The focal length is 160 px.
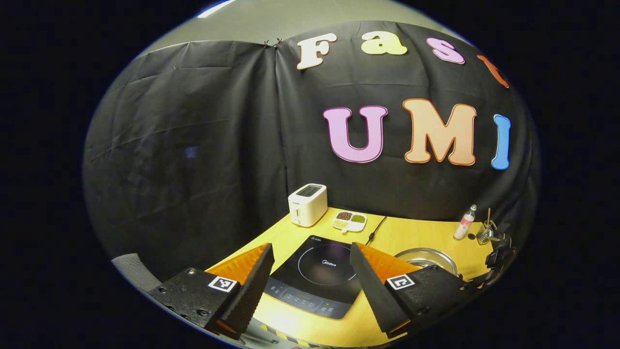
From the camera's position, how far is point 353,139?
0.671m

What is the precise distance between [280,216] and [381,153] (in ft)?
2.285

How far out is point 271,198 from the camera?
34.26 inches

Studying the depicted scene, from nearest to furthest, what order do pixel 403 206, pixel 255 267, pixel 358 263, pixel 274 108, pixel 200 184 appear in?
pixel 255 267 < pixel 358 263 < pixel 200 184 < pixel 403 206 < pixel 274 108

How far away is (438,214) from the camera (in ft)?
1.822

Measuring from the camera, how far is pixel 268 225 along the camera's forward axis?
0.881 meters

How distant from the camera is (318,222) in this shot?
0.712 metres

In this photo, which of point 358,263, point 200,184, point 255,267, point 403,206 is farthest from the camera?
point 403,206

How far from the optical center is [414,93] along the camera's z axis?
1.425ft

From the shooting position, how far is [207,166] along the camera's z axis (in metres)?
0.589

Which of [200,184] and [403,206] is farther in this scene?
[403,206]

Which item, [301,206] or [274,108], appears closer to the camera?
[301,206]

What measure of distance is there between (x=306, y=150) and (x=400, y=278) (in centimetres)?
79.7

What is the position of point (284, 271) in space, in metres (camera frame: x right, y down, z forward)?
(-0.080, 0.328, 0.387)

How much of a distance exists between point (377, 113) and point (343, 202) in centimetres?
53.3

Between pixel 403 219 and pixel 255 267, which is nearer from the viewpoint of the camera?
pixel 255 267

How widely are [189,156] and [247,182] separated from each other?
1.125 ft

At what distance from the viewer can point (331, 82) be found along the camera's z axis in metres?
0.618

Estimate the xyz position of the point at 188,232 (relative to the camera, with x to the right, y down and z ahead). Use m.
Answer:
(-0.566, 0.290, 0.507)

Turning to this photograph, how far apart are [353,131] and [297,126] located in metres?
0.312

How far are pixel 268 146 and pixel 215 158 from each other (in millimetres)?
301

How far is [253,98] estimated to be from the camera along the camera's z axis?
0.717m

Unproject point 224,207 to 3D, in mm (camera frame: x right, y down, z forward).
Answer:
(-415, 168, 658)
